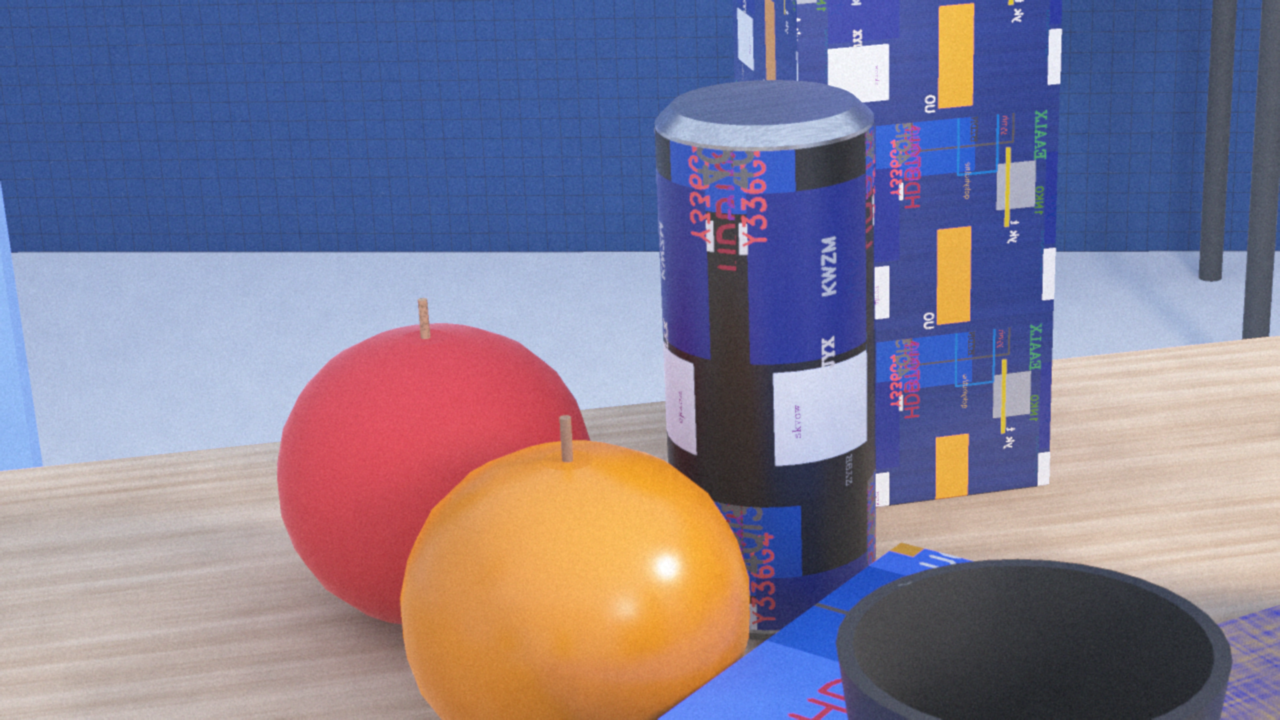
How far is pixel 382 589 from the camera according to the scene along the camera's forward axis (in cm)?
53.5

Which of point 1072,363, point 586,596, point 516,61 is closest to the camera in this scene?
point 586,596

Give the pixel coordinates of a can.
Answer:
(773, 327)

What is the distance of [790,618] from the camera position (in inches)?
21.43

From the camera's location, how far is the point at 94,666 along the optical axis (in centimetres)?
55.3

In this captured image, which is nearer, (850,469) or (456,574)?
(456,574)

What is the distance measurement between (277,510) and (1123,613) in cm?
30.7

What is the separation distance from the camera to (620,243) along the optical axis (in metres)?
2.86

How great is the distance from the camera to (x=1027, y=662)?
413mm

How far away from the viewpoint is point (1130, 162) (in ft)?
8.98

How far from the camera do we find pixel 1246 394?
27.25 inches

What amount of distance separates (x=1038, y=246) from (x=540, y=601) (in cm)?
21.7

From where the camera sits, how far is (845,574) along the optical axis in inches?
21.52

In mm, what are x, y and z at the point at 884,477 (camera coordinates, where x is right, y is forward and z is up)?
(70, 620, -33)

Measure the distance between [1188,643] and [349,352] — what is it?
0.24m

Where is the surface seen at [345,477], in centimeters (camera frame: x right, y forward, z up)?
(-7.1, 52.8, -2.9)

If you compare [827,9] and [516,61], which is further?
[516,61]

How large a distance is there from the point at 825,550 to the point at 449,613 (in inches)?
4.59
